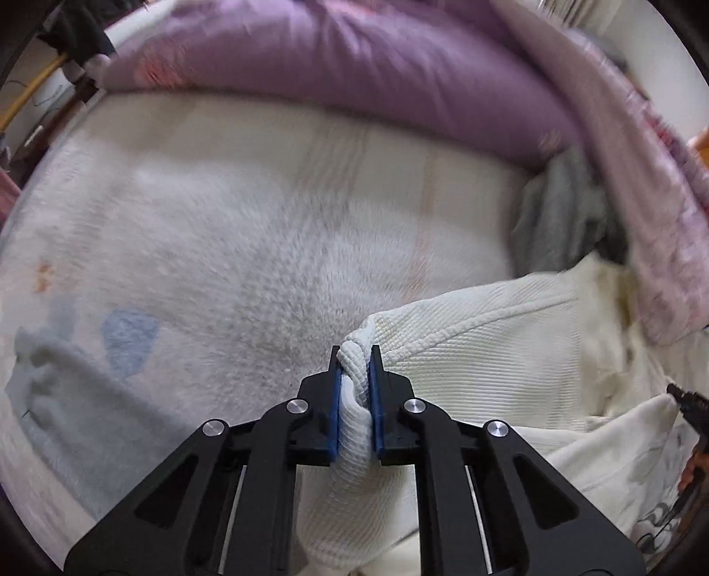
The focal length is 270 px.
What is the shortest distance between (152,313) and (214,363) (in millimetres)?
50

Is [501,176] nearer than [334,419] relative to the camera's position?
No

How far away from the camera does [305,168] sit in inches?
6.58

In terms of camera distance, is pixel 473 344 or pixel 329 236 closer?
pixel 473 344

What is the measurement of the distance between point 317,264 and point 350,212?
0.040 metres

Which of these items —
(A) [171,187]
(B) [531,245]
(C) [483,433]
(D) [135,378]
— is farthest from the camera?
(B) [531,245]

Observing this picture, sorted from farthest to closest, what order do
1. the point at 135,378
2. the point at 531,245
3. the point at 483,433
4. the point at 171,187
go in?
the point at 531,245 → the point at 171,187 → the point at 135,378 → the point at 483,433

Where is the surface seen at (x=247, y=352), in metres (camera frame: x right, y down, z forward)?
(-0.053, 0.032, 0.126)

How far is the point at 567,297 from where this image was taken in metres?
0.150

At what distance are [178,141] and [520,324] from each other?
0.282 metres

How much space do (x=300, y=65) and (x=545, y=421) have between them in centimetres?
35.1

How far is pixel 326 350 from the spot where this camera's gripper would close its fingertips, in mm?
14

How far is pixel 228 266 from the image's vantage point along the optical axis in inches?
5.47

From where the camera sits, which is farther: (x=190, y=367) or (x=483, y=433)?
(x=190, y=367)

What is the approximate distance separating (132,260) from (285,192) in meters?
0.111

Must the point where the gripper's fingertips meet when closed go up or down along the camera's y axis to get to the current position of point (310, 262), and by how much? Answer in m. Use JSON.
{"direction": "up", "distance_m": 0.049}

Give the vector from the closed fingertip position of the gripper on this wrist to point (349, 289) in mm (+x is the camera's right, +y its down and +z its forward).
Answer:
(-2, -34, 14)

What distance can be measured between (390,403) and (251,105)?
243 mm

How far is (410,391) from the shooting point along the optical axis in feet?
0.294

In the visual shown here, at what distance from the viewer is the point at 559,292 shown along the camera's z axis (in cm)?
15.2

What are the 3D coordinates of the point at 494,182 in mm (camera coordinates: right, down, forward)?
(117, -89, 191)

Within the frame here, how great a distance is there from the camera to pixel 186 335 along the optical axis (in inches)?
4.85

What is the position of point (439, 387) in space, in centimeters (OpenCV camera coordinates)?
(4.2, 4.9, 12.3)

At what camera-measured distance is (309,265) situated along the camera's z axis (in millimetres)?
146

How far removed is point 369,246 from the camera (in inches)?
6.09

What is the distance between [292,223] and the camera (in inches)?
6.01

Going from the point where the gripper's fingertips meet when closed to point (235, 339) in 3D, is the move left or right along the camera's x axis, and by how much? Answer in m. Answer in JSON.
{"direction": "left", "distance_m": 0.060}
